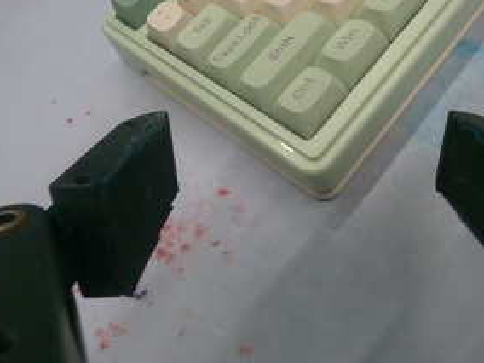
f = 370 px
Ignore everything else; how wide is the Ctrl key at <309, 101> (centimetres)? 2.2
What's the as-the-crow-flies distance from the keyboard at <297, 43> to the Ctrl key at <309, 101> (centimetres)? 2.6
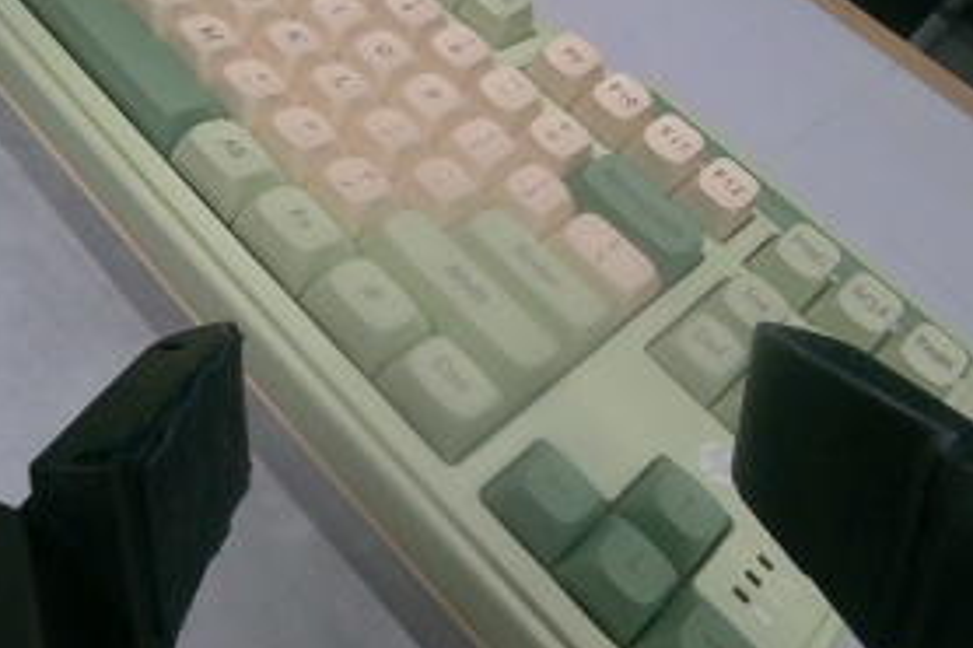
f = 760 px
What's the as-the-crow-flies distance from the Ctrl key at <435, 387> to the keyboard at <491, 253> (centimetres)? 3.9
